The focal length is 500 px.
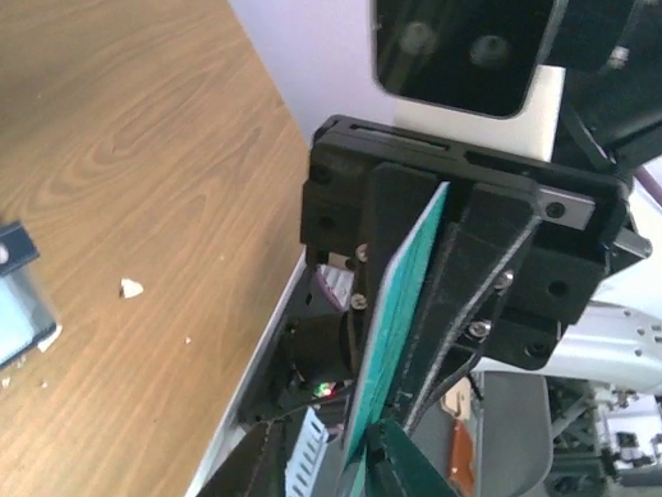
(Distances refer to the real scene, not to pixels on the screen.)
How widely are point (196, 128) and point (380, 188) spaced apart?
1.098ft

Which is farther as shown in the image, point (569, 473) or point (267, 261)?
point (569, 473)

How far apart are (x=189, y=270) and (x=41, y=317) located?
5.13 inches

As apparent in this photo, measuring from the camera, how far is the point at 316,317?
45.9 cm

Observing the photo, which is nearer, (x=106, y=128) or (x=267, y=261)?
(x=106, y=128)

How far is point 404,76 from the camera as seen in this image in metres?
0.137

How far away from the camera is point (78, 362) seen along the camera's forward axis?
0.951 feet

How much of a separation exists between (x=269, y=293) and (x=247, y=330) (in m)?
0.052

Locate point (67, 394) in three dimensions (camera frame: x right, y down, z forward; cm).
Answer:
(-15.1, 8.3, 27.9)

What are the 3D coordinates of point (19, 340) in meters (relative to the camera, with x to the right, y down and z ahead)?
(-0.160, 0.047, 0.251)

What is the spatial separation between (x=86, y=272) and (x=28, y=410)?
0.088 meters

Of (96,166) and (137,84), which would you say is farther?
(137,84)

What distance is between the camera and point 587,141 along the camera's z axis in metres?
0.206

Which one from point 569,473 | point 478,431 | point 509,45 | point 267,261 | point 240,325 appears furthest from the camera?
point 569,473

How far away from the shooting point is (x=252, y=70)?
547 mm

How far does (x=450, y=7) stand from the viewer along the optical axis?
0.385ft

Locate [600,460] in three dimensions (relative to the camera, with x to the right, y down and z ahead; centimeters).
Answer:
(147.5, 116.3, 270.1)

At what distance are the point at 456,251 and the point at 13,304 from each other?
235 mm

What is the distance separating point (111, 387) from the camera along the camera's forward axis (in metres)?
0.304

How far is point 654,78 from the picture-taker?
186 millimetres

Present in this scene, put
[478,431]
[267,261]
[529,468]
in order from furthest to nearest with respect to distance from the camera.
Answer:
1. [478,431]
2. [529,468]
3. [267,261]

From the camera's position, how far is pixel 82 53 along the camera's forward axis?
35.1 centimetres

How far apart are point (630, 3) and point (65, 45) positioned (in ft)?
1.130
